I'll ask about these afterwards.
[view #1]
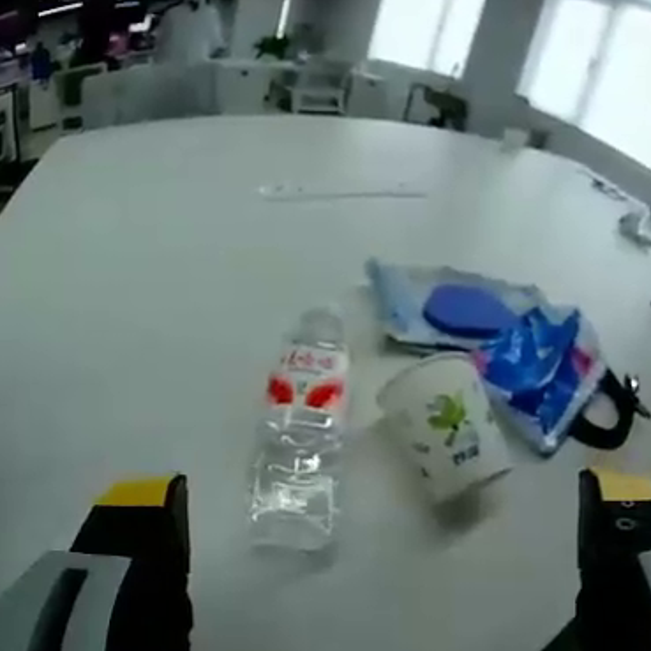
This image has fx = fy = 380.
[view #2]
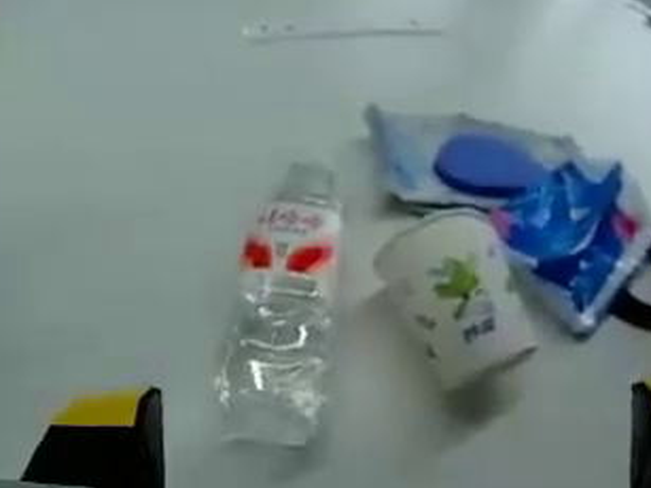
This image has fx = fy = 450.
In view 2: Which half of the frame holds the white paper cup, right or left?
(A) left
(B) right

B

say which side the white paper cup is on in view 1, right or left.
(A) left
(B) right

B

